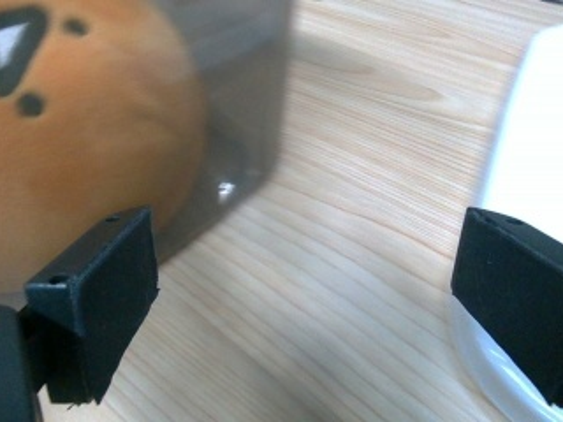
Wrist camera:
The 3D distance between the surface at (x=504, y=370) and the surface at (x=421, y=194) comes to 78 mm.
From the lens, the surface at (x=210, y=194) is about 176 mm away.
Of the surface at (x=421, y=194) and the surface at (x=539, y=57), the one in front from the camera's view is the surface at (x=421, y=194).
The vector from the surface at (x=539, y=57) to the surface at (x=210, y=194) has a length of 216 mm.
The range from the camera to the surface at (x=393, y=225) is 165 mm.
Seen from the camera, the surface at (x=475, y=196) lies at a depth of 174 mm.
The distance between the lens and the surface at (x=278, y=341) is 137 mm.
